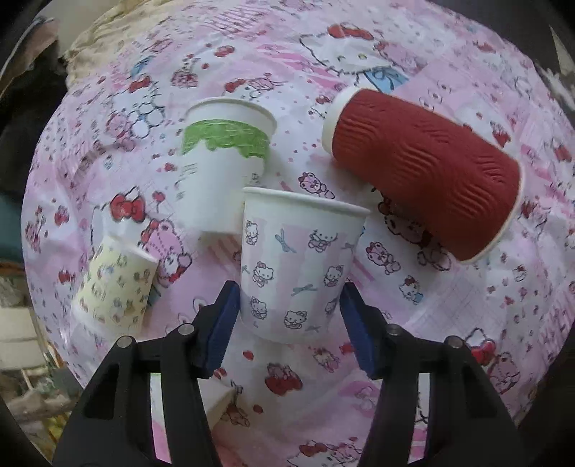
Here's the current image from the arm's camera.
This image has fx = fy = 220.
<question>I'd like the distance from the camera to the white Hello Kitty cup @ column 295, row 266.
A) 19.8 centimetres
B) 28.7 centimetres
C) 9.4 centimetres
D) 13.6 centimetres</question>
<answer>C)</answer>
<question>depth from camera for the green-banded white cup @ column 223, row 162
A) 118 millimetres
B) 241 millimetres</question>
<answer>A)</answer>
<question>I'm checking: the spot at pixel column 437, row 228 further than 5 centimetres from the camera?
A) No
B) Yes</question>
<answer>B)</answer>
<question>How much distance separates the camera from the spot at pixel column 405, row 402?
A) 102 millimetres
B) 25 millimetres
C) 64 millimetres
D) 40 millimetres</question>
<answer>D)</answer>
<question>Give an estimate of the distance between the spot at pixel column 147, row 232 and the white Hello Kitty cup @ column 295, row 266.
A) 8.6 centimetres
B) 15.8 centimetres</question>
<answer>B)</answer>
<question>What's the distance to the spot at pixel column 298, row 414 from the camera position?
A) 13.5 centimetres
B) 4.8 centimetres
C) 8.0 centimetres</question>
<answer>A)</answer>
